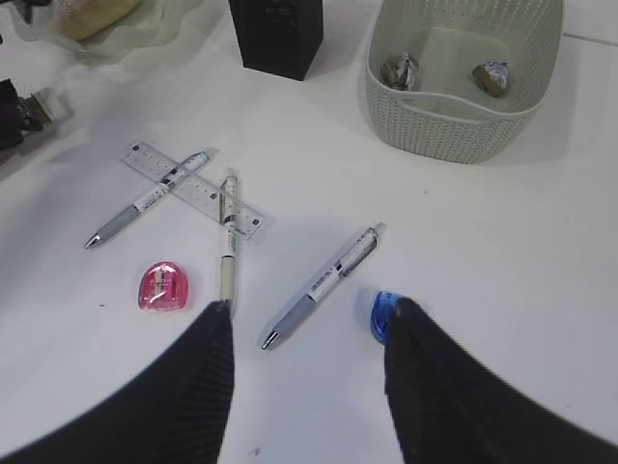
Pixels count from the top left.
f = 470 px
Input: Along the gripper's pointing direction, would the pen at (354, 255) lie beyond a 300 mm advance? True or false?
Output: False
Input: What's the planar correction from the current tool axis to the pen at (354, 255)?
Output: Right by 47 mm, then down by 130 mm
